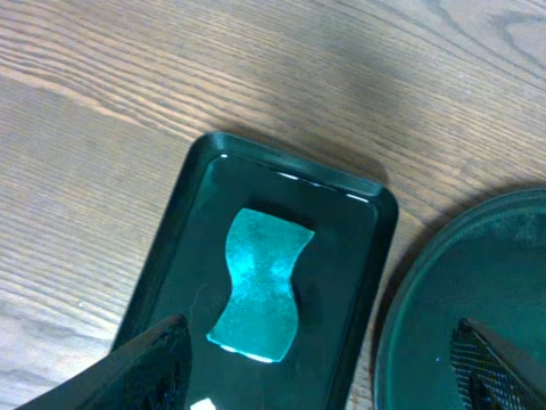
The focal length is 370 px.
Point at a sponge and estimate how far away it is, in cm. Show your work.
Position in the image: (257, 284)
Edges: (247, 355), (275, 216)
Size in pixels = sqrt((275 - 247)^2 + (355 - 216)^2) = 142 px
Actual size: about 11.5 cm
Distance = focal length * actual size / size in pixels = 370 * 11.5 / 142 = 30.0 cm
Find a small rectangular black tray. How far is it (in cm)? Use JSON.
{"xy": [354, 222], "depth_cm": 35.4}
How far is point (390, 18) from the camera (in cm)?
40.0
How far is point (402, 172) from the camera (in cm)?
37.0
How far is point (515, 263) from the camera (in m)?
0.36
